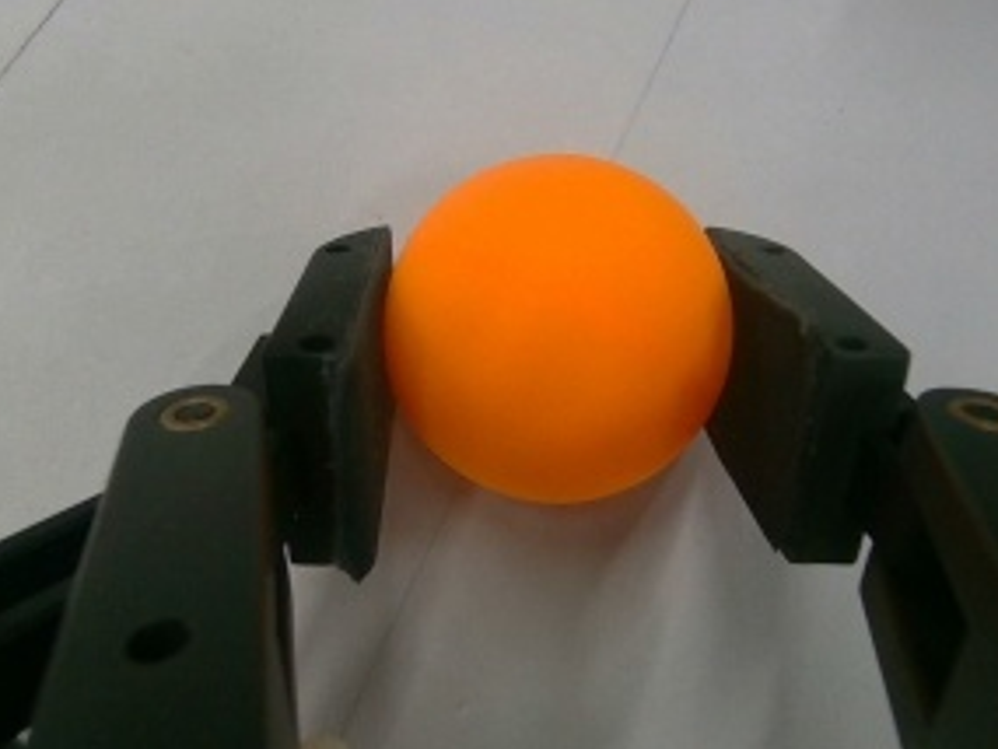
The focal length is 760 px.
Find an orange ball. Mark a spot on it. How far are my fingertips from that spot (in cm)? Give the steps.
Where the fingertips would meet: pixel (530, 324), depth ≈ 10.8 cm
Orange ball: pixel (555, 316), depth ≈ 6.6 cm
Forward = object depth − fingertip depth = 6.6 − 10.8 = -4.2 cm
Right of the fingertips ≈ 0.0 cm
Down from the fingertips ≈ 0.1 cm
Total distance = √(forward² + right² + down²) = √((-4.2)² + 0.0² + 0.1²) = 4.2 cm
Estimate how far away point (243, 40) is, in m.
0.124
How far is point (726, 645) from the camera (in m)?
0.102
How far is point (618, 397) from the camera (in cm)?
6.8
